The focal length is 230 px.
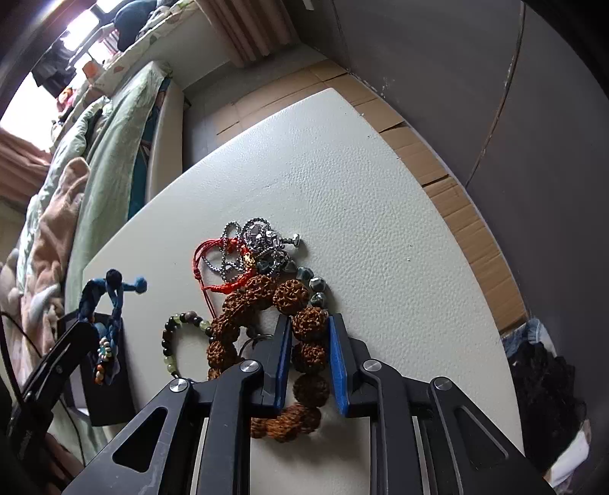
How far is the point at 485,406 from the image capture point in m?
0.086

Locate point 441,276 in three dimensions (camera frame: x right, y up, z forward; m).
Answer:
(0.075, -0.008, 0.116)

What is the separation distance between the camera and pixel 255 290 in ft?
0.425

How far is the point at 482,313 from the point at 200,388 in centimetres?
14.1

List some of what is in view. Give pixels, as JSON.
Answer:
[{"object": "brown seed-bead bracelet", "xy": [289, 304]}, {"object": "black box", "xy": [110, 399]}]

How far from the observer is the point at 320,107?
177mm

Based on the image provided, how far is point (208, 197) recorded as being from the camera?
190mm

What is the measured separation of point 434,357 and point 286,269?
3.92 inches

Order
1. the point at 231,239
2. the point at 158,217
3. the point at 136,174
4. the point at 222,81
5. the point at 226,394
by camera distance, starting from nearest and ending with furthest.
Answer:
the point at 226,394 → the point at 231,239 → the point at 158,217 → the point at 136,174 → the point at 222,81

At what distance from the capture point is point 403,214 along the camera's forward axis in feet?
0.435

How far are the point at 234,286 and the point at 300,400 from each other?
0.077 m

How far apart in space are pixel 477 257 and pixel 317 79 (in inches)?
39.23

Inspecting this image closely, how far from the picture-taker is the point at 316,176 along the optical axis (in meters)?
0.159

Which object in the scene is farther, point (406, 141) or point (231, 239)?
point (406, 141)

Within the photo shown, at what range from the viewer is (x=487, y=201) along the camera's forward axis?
0.464 m

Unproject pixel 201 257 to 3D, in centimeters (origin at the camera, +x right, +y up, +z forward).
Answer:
(-8.5, 0.4, 17.4)

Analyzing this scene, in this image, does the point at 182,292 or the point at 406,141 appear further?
the point at 406,141

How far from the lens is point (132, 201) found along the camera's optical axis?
1.472 feet
